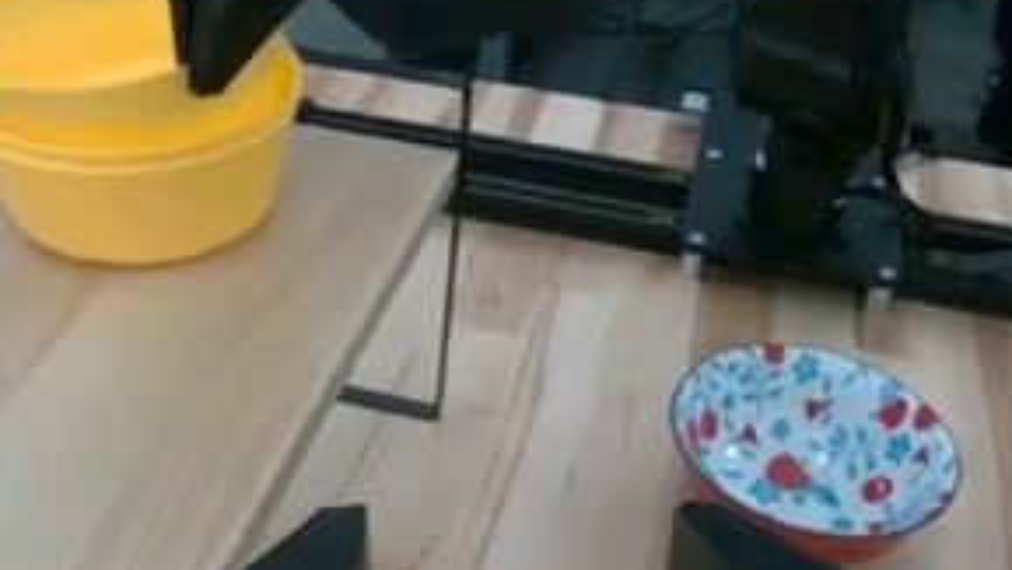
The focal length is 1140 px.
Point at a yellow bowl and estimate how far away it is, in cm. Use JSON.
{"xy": [152, 211], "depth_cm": 37.6}
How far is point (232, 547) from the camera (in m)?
0.30
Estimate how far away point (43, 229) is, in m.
0.38
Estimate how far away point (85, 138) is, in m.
0.36
